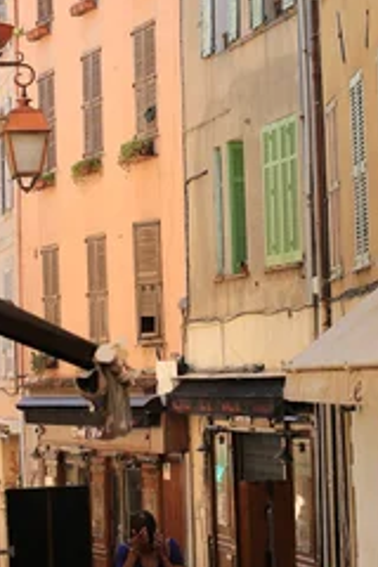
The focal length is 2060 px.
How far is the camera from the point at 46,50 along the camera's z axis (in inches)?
1518

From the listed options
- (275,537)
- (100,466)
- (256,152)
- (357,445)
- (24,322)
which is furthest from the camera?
(100,466)

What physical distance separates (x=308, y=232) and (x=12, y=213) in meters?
18.3

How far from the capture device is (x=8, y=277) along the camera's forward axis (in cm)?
4202

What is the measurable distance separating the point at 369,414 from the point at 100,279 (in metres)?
14.8

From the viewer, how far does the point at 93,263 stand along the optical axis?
3537 centimetres

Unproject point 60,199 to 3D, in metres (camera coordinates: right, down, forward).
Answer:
(-2.33, -1.52, 37.32)

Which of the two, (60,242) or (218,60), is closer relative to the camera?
(218,60)

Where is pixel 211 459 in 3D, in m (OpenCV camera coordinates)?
(0.31, 2.47, 28.84)

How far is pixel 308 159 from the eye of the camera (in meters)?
23.3

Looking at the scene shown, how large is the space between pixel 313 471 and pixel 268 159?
405cm

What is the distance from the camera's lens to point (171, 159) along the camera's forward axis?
31539 mm

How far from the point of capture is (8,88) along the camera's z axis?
142 ft

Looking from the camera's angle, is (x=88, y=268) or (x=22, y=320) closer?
(x=22, y=320)

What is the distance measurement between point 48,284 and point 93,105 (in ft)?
13.7

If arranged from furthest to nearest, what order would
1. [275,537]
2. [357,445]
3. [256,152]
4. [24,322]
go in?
[256,152] → [357,445] → [275,537] → [24,322]

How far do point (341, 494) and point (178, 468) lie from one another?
8.98 m

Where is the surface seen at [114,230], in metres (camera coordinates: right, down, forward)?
(-1.23, -0.88, 34.16)

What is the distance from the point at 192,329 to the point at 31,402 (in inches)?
316

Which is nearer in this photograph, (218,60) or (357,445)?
(357,445)

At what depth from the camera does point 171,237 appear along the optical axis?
3164cm

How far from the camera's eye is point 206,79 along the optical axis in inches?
1129

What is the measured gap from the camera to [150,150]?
32445mm
